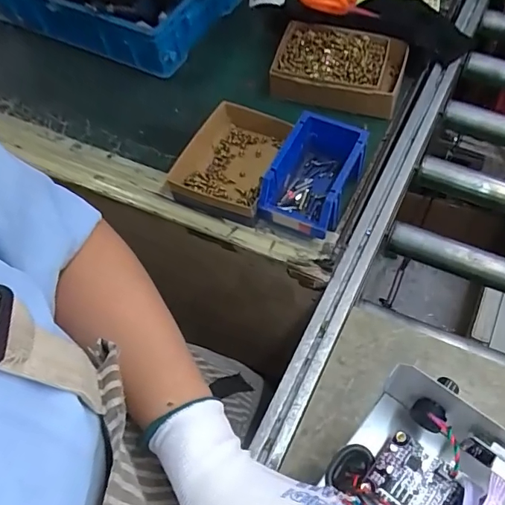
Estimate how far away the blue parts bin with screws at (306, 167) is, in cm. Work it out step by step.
Edge pixels: (337, 121), (286, 228)
Real span ≈ 16.5 cm
Span in pixels = √((337 - 286)² + (228 - 121)²) = 119 px
Focal length ≈ 460 px
Depth = focal length × real span / span in pixels = 460 × 16.5 / 119 = 63.8 cm
